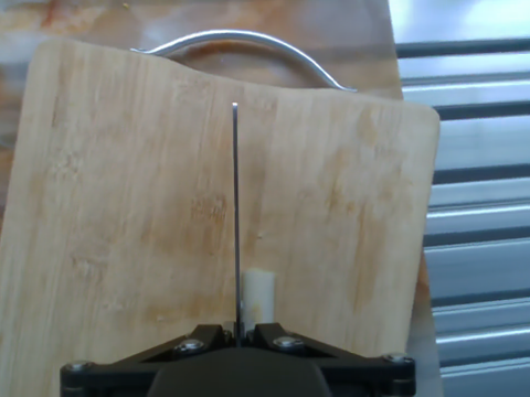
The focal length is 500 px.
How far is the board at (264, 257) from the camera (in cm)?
28.2
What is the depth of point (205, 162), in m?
0.281
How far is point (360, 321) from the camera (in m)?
0.291
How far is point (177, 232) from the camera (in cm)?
28.0
